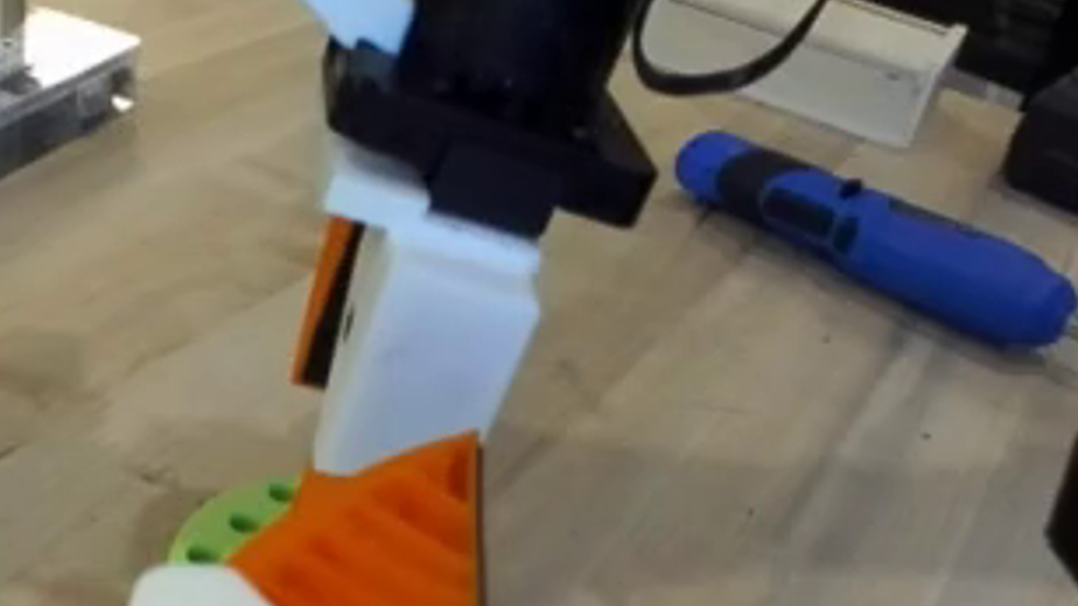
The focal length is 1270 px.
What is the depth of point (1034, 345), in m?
0.59
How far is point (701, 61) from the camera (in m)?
0.83
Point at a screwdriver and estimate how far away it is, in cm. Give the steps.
Position in the image: (908, 253)
Endpoints: (877, 288), (914, 209)
Apparent span = √((914 − 877)² + (288 − 209)²) = 87 px
True span ≈ 4.1 cm
Distance from the camera = focal length × true span ÷ apparent span = 1270 × 4.1 ÷ 87 = 59.9 cm
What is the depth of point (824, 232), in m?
0.62
